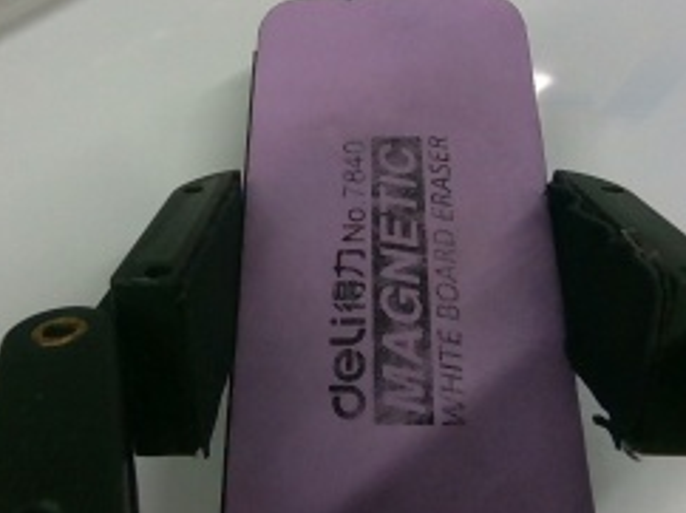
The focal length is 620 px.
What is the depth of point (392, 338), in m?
0.082
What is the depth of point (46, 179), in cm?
13.9
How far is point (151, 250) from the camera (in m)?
0.075
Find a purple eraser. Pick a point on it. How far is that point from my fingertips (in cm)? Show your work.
Where the fingertips would meet: pixel (389, 239), depth: about 11.4 cm
Purple eraser: pixel (406, 435), depth: about 7.8 cm
Ahead = object depth - fingertip depth = 7.8 - 11.4 = -3.6 cm
Right of the fingertips: about -0.1 cm
Down from the fingertips: about 2.2 cm
Total distance = sqrt(ahead^2 + right^2 + down^2) = sqrt((-3.6)^2 + (-0.1)^2 + 2.2^2) = 4.2 cm
